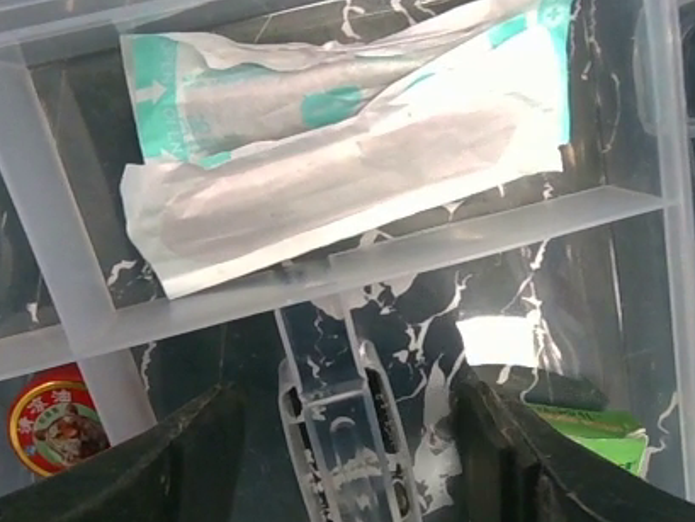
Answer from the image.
From the camera, how far is the point at x=388, y=487?
A. 163 mm B. 113 mm
A
Depth estimate for the point at x=284, y=235, please.
A. 69 mm B. 136 mm
B
is the point at x=384, y=500 more distant from the lens than the point at x=361, y=215
A. No B. Yes
B
How far is the point at x=514, y=22 from where the picture was taken?
A. 482 mm B. 252 mm C. 132 mm D. 922 mm
C
Where along the depth axis is the point at x=325, y=318, counting from the camera?
A. 152 mm B. 46 mm C. 84 mm D. 26 mm
A
